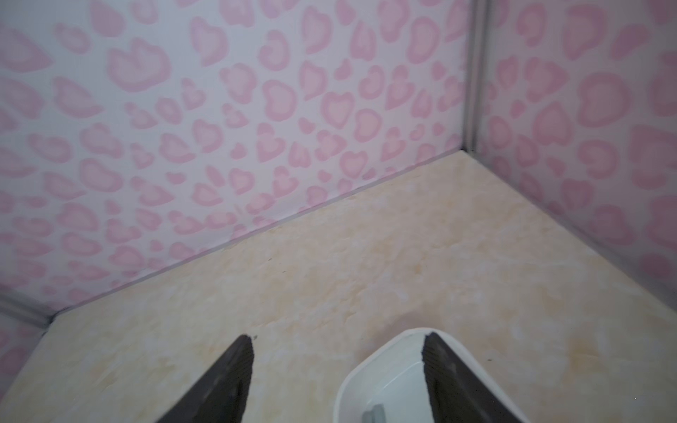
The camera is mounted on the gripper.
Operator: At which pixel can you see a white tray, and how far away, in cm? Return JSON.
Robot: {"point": [352, 381], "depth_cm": 27.2}
